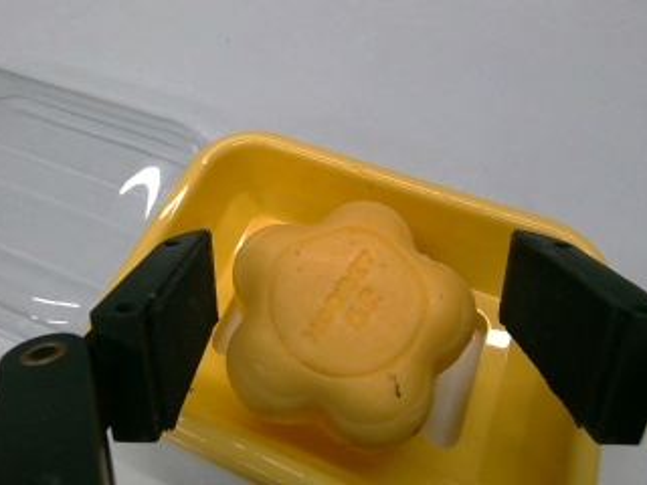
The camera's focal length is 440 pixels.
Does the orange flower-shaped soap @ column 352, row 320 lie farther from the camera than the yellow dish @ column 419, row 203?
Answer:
nope
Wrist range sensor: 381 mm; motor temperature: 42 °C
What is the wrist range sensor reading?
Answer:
The wrist range sensor reads 381 mm.
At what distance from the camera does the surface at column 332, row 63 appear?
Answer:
209 millimetres
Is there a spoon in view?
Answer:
No, there isn't.
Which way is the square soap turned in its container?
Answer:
The soap isn't square; it is shaped like a flower with rounded lobes.
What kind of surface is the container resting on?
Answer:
It is resting on a plain, pale whitish-grey surface.
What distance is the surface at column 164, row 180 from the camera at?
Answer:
180 millimetres
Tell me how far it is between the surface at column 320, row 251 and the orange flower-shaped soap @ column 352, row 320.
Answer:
19 millimetres
